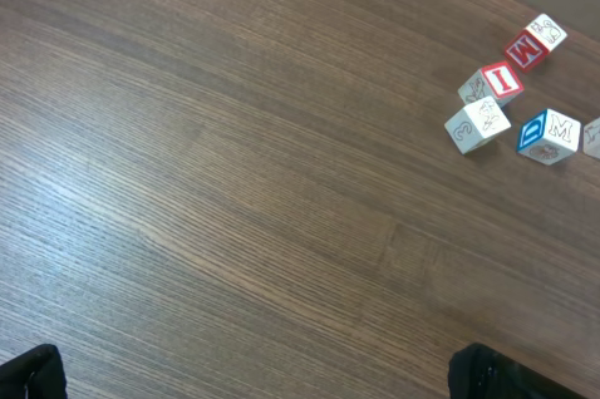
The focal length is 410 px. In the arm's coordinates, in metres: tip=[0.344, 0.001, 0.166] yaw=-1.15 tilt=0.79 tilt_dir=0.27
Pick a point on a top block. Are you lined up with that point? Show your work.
Top block: pixel (544, 34)
Where the gripper would land, going straight down: (219, 359)
Gap right in the picture ≈ 0.271 m
Gap up in the picture ≈ 0.273 m
Picture right, in the arm's axes = (cos(yaw), sin(yaw)) = (cos(-1.15), sin(-1.15)) = (0.408, -0.913)
Picture up, in the arm's axes = (-sin(yaw), cos(yaw)) = (0.913, 0.408)
Move = gap right × picture right + gap up × picture up = 0.271 × (0.408, -0.913) + 0.273 × (0.913, 0.408) = (0.360, -0.136) m
New position = tip + move = (0.344, 0.001) + (0.360, -0.136) = (0.704, -0.135) m
Distance to move = √(0.360² + (-0.136)²) = 0.385 m
Lined up (within 0.02 m)? 0.385 ≥ 0.02, so no
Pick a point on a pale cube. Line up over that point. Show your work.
Pale cube: pixel (477, 124)
Where the gripper would land, going straight down: (219, 359)
Gap right in the picture ≈ 0.191 m
Gap up in the picture ≈ 0.175 m
Picture right, in the arm's axes = (cos(yaw), sin(yaw)) = (cos(-1.15), sin(-1.15)) = (0.408, -0.913)
Picture up, in the arm's axes = (-sin(yaw), cos(yaw)) = (0.913, 0.408)
Move = gap right × picture right + gap up × picture up = 0.191 × (0.408, -0.913) + 0.175 × (0.913, 0.408) = (0.238, -0.103) m
New position = tip + move = (0.344, 0.001) + (0.238, -0.103) = (0.582, -0.102) m
Distance to move = √(0.238² + (-0.103)²) = 0.259 m
Lined up to begin with (within 0.02 m)? 0.259 ≥ 0.02, so no
